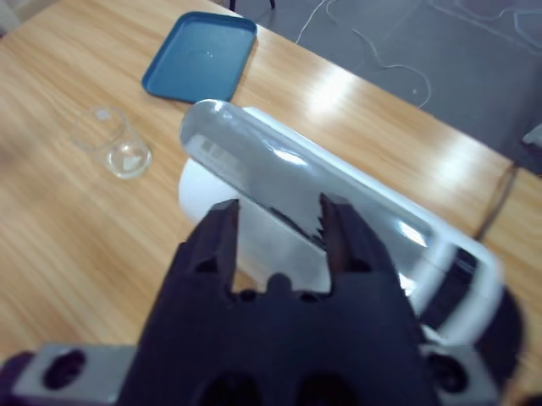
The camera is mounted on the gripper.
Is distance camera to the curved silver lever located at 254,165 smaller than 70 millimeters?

no

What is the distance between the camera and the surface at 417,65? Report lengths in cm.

157.9 centimeters

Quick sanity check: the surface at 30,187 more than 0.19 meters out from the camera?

yes

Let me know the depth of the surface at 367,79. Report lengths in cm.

152.2 centimeters

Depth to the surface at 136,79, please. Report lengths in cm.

47.1 centimeters

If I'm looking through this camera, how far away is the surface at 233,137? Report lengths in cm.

15.4 centimeters

